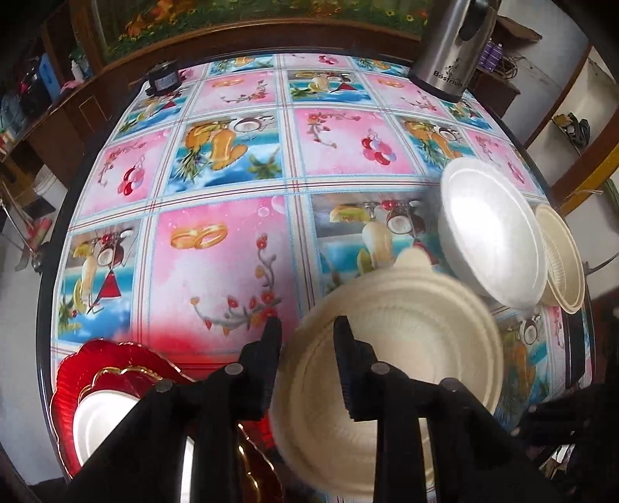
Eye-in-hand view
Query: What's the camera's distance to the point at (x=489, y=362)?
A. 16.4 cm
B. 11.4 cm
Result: B. 11.4 cm
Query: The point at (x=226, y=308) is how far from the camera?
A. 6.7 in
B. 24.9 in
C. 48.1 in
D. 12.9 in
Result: A. 6.7 in
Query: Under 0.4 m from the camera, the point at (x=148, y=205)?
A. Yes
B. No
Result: A. Yes
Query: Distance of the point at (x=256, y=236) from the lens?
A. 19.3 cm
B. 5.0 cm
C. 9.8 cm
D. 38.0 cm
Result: A. 19.3 cm
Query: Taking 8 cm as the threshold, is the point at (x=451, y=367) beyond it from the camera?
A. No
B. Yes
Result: B. Yes
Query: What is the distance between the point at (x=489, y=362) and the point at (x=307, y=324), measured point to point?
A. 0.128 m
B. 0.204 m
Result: A. 0.128 m
